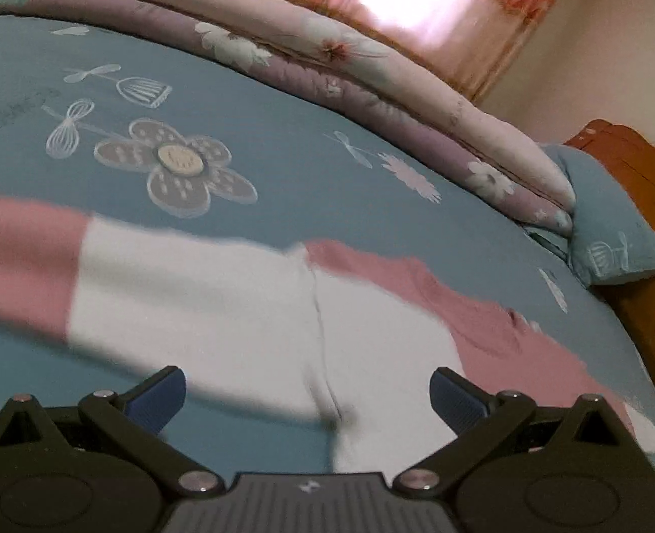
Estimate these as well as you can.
What's the camera's distance to pixel (507, 357) (centimetres)? Just the number. 40.1
Estimate how far from the lens pixel (55, 199) is. In centimetres, please. Just the number. 23.6
Which one's nearer, pixel (601, 151) or pixel (319, 69)? pixel (319, 69)
